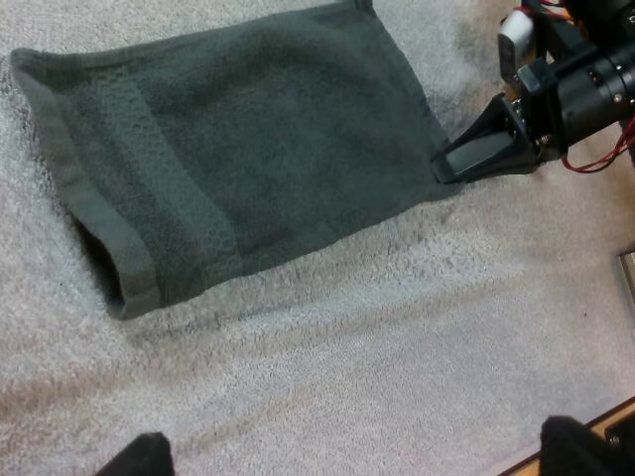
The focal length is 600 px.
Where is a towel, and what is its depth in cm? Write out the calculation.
Position in the image: (238, 150)
Opposite edges: (201, 32), (288, 260)
Size in pixels = √((288 − 201)² + (260 − 32)²) = 244 px
Actual size ≈ 14.4 cm
Distance from the camera = focal length × actual size ÷ size in pixels = 600 × 14.4 ÷ 244 = 35.4 cm
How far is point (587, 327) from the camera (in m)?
0.507
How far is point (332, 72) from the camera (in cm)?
39.8
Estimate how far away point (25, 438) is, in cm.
28.0
